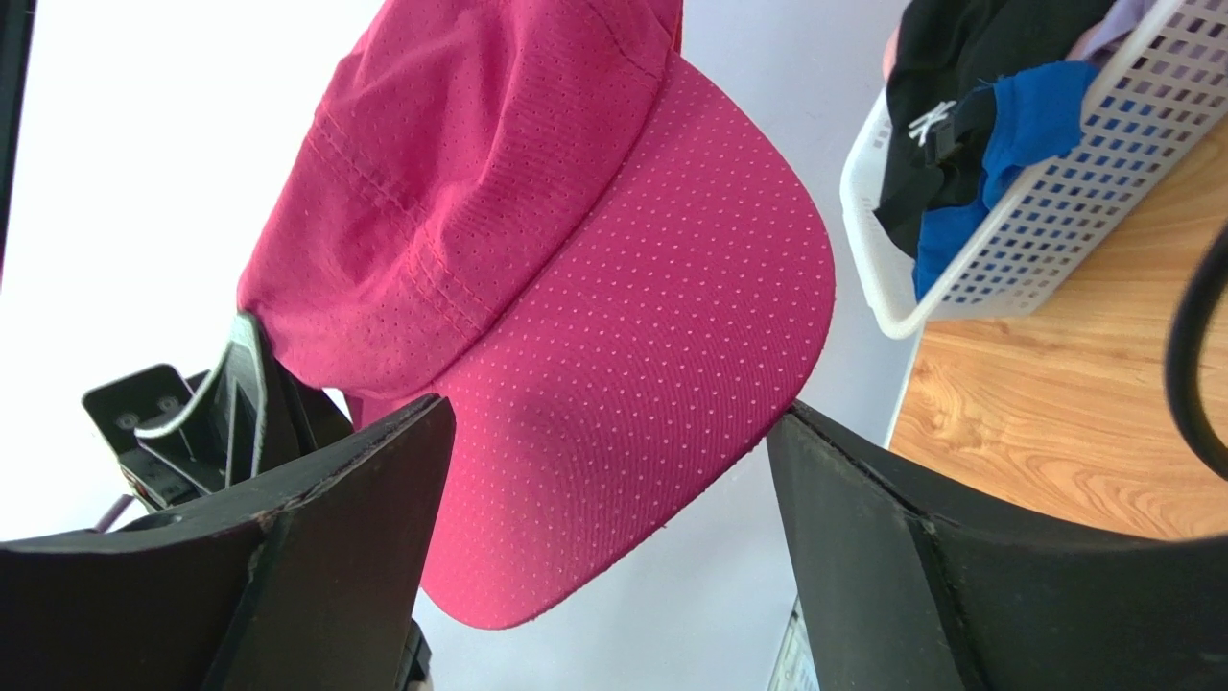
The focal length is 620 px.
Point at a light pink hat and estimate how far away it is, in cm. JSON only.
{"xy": [543, 252], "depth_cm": 17.0}
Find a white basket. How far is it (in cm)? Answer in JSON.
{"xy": [1157, 94], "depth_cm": 32.7}
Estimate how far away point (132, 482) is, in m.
0.264
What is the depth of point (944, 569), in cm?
7.0
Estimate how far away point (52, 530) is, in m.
0.668
